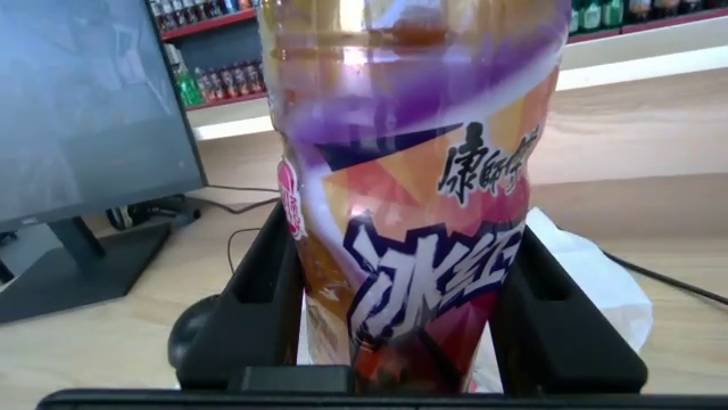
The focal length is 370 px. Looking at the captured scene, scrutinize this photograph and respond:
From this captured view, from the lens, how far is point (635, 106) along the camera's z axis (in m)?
0.435

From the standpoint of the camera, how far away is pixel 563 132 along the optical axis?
1.553ft

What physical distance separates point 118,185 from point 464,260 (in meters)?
0.538

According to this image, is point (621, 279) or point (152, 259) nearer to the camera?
point (621, 279)

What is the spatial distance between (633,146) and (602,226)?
12.9 centimetres

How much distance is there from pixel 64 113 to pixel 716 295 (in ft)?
2.326

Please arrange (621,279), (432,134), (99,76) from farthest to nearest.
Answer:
(99,76)
(621,279)
(432,134)

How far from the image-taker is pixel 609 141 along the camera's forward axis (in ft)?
1.526

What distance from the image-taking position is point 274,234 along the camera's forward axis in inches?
3.94

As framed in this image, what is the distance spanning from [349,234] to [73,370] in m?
0.475

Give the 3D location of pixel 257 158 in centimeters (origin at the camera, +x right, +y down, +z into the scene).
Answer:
(-17.4, -7.1, 61.2)

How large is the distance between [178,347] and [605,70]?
1.575 ft

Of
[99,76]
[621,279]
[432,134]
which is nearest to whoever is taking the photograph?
[432,134]

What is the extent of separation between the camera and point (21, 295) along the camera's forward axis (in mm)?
523

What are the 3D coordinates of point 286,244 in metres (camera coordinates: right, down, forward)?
(-0.020, 0.011, 0.097)

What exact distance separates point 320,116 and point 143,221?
2.347 feet

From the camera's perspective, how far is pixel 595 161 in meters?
0.482

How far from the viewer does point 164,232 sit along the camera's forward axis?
1.977ft

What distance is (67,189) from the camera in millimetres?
486

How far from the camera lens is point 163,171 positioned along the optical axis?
48.3 centimetres

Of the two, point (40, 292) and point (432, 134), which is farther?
point (40, 292)

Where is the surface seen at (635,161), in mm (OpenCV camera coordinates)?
(346, -52, 468)

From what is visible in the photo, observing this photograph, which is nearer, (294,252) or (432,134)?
(432,134)
